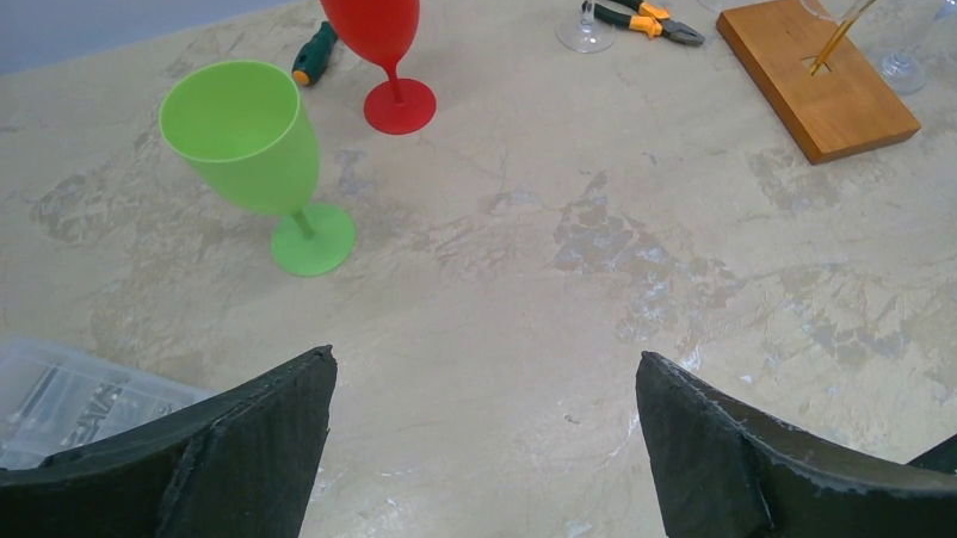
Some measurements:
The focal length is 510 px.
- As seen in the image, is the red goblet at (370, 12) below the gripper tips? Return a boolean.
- False.
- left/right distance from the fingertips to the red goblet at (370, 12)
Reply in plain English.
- Laterally, the red goblet at (370, 12) lies away from the gripper tips by 10.0cm to the left.
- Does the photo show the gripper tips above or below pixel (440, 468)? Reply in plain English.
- The gripper tips appear above pixel (440, 468) in the photo.
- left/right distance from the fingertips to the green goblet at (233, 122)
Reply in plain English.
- Laterally, the green goblet at (233, 122) lies away from the gripper tips by 18.8cm to the left.
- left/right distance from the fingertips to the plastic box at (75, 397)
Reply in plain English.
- Laterally, the plastic box at (75, 397) lies away from the gripper tips by 31.0cm to the left.
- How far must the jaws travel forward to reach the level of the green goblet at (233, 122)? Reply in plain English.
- Only counting the approach direction, the green goblet at (233, 122) is forward of the fingertip plane by 23.9cm.
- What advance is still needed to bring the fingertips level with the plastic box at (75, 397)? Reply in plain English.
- The plastic box at (75, 397) lies ahead of the gripper tips, along the gripper axis, by 10.0cm.
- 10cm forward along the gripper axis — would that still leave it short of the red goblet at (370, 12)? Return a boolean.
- true
